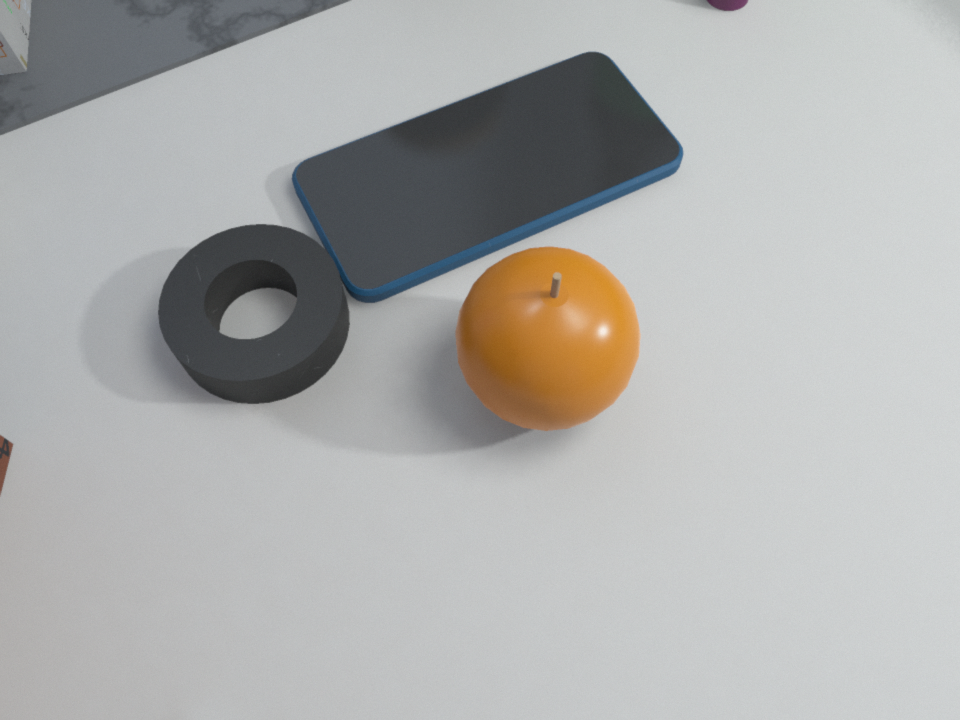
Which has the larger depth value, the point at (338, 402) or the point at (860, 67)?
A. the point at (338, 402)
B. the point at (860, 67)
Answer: B. the point at (860, 67)
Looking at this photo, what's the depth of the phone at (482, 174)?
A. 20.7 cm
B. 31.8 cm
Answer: B. 31.8 cm
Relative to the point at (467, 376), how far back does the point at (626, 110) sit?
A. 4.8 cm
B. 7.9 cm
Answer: B. 7.9 cm
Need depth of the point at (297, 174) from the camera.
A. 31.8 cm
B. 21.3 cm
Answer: A. 31.8 cm
